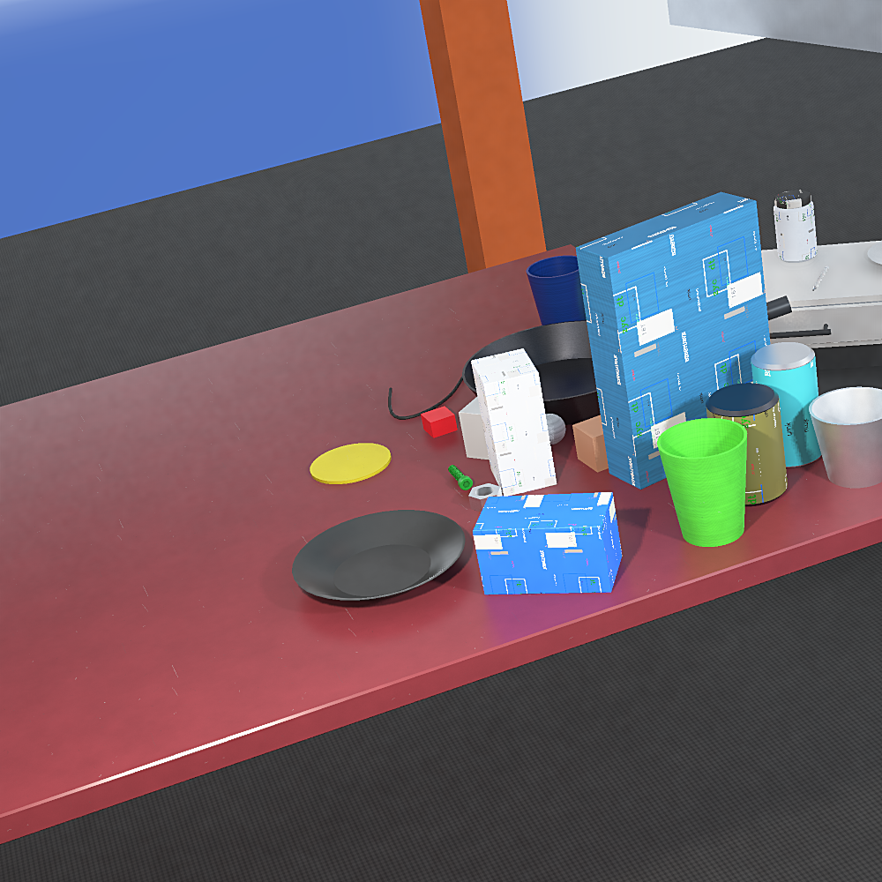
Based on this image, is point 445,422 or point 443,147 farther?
point 443,147

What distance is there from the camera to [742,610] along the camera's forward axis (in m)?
2.931

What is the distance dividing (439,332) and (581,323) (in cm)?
25.5

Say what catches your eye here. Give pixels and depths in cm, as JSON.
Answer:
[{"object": "box", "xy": [548, 543], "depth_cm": 159.8}, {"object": "cup", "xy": [850, 442], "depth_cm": 167.3}]

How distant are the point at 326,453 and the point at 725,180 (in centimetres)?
338.2

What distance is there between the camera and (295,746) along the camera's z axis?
2798 millimetres

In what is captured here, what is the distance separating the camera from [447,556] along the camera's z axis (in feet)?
5.576

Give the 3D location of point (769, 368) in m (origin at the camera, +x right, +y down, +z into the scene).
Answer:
(0.341, -0.075, 1.720)

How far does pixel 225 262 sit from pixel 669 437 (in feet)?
12.334

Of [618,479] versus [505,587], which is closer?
[505,587]

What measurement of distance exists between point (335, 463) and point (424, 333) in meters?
0.395

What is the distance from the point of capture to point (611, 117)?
19.672ft

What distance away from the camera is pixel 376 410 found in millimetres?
2100

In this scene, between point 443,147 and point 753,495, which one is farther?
point 443,147

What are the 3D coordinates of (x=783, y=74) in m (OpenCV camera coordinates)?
(1.263, -1.351, 6.112)

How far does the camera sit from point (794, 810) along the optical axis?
2427 millimetres

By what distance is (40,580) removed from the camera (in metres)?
1.842

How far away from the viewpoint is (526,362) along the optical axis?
1.802 meters
